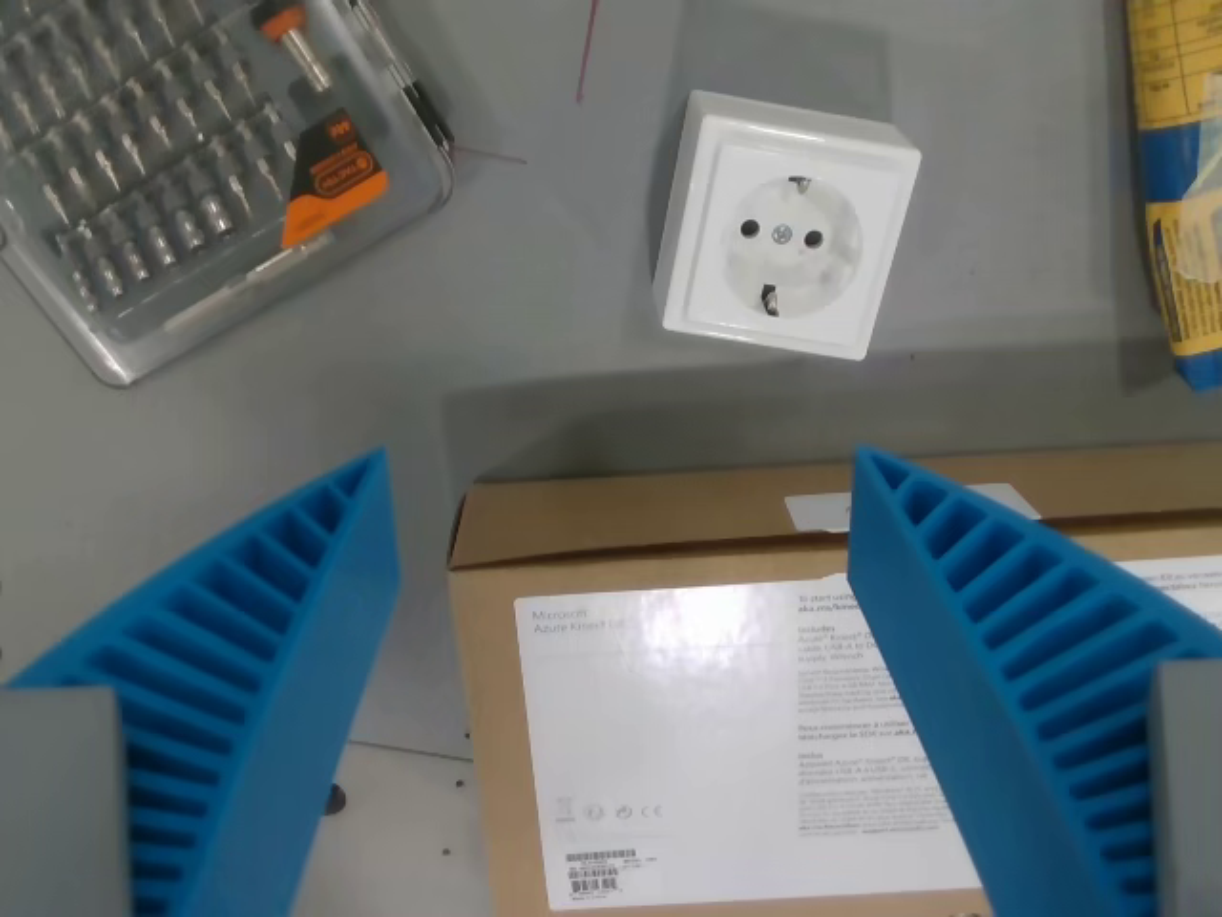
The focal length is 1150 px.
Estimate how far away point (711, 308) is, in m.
0.329
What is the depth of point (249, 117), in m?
0.337
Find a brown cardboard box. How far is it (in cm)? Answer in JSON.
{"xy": [1135, 505], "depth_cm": 35.3}
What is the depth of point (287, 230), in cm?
34.4
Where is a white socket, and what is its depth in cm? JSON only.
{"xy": [787, 195], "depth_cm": 32.7}
